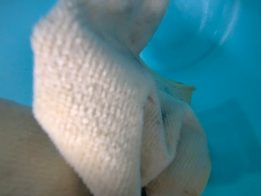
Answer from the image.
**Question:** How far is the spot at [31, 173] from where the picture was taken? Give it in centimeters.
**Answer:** 5.4

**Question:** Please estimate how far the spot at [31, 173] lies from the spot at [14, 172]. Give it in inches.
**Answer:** 0.2

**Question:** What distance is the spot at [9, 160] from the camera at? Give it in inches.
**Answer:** 2.1

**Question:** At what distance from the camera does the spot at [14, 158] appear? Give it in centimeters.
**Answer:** 5.4

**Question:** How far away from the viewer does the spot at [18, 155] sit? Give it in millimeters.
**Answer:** 55

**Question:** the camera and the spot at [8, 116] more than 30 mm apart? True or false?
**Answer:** True.

